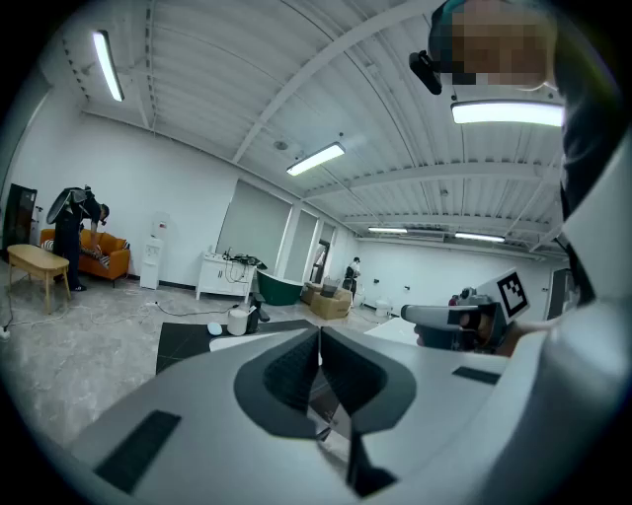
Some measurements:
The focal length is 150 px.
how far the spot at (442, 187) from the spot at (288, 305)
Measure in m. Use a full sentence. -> The segment joining the spot at (442, 187) and the spot at (288, 305) has a length of 3.99 m.
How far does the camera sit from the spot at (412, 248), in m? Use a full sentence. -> The spot at (412, 248) lies at roughly 4.50 m from the camera.
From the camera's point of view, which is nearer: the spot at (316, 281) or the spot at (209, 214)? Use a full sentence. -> Of the two, the spot at (316, 281) and the spot at (209, 214), the one nearest the camera is the spot at (209, 214).
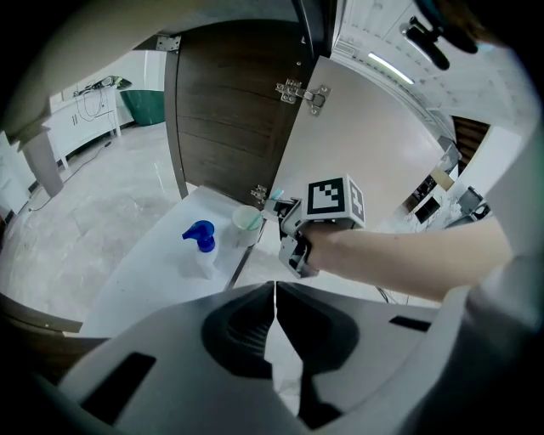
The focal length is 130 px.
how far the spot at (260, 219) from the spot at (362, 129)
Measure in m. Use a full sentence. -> The segment joining the spot at (260, 219) and the spot at (362, 129) has a length of 0.31 m.
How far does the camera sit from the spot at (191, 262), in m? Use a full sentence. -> The spot at (191, 262) lies at roughly 0.29 m from the camera.
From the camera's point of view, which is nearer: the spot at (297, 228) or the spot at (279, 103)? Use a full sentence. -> Of the two, the spot at (297, 228) and the spot at (279, 103), the one nearest the camera is the spot at (297, 228).
